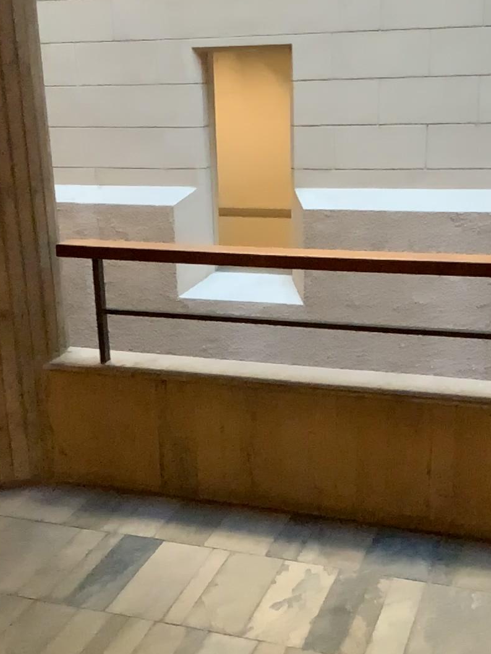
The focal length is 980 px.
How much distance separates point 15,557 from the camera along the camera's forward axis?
3.18m

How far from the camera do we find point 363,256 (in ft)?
10.4

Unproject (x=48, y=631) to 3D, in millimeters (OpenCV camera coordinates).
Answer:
(-565, 874, 2766)

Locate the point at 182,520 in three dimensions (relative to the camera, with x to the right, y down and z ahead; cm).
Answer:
(-22, 68, 343)

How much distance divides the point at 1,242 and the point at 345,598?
67.5 inches

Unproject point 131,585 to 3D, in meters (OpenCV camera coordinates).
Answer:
(-0.35, 0.80, 3.01)

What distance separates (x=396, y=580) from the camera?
3010 millimetres

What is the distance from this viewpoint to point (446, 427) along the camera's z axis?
10.6 feet

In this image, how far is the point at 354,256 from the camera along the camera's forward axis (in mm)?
3183

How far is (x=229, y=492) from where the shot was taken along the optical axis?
11.5 ft

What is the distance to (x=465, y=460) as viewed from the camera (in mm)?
3222

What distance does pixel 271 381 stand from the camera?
11.1 ft

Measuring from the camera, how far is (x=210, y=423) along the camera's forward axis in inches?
138
